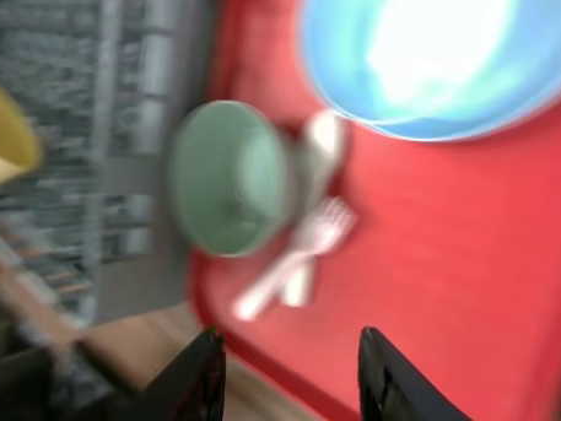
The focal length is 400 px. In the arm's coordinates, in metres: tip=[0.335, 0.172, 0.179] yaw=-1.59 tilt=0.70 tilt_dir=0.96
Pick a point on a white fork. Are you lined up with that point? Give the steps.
White fork: pixel (332, 220)
Where the gripper would land if lowered vertically: (466, 241)
Gap right in the image ~ -0.090 m
Gap up in the image ~ 0.007 m
Image right, in the arm's axes = (cos(yaw), sin(yaw)) = (cos(-1.59), sin(-1.59)) = (-0.019, -1.000)
Image up, in the arm's axes = (-sin(yaw), cos(yaw)) = (1.000, -0.019)
Move = gap right * image right + gap up * image up = -0.090 * (-0.019, -1.000) + 0.007 * (1.000, -0.019) = (0.009, 0.090) m
Goal = tip + move = (0.335, 0.172) + (0.009, 0.090) = (0.344, 0.262) m
Length of the move = sqrt(0.009**2 + 0.090**2) = 0.090 m
Lined up (within 0.02 m)? 0.090 >= 0.02, so no
